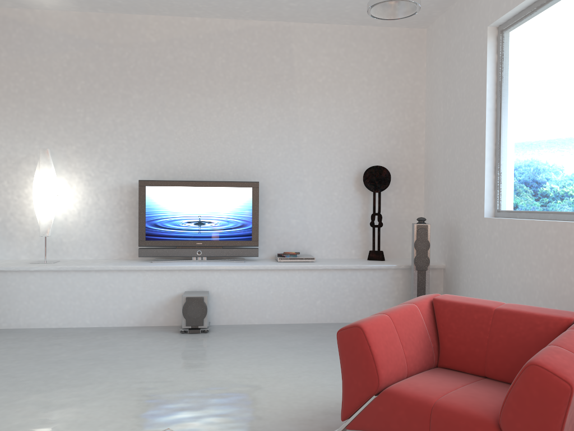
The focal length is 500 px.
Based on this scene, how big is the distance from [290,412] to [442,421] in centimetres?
115

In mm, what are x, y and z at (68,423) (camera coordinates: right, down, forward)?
(-1295, 1228, 2940)

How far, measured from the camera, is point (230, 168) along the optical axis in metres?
5.94

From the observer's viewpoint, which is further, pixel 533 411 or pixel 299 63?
pixel 299 63

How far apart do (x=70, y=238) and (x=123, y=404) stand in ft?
10.1

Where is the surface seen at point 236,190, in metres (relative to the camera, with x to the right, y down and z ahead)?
(-0.58, -0.29, 5.72)

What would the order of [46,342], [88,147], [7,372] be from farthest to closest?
[88,147], [46,342], [7,372]

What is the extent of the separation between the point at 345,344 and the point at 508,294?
2325 mm

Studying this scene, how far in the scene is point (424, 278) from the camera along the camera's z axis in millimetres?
5262

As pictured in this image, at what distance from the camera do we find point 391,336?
8.82 ft

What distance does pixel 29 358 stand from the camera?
13.6 feet

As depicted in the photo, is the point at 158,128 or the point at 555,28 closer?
the point at 555,28

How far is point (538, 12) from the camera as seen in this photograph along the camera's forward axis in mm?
4116

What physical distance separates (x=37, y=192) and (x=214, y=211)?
1.90 meters

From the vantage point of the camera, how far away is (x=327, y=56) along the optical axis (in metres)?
6.04

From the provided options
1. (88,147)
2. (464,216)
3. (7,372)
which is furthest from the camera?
(88,147)

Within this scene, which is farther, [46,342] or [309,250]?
[309,250]

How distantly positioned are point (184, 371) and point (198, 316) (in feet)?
3.76

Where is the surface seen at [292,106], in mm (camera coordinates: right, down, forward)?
(64, -1318, 6009)

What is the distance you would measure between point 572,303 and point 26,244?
5475 mm

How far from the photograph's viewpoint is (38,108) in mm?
5689

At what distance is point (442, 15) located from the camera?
18.7ft

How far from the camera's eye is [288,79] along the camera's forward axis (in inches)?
236
